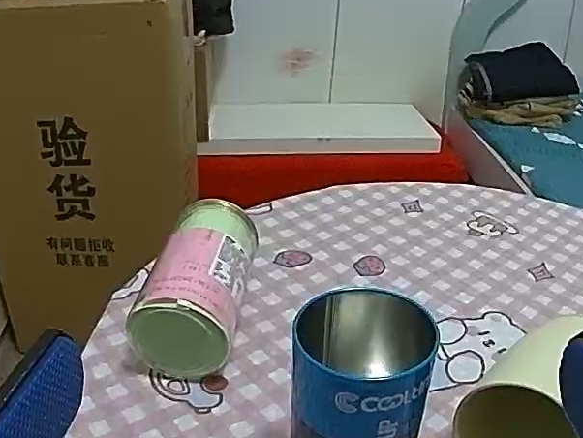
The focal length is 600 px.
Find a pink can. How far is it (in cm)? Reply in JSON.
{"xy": [197, 305], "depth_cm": 35.1}
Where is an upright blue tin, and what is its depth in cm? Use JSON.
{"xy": [361, 402], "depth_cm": 23.8}
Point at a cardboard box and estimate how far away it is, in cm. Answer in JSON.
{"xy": [85, 140], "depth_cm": 110.6}
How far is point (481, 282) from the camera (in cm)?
49.1
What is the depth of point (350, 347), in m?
0.278
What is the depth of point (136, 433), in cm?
32.7
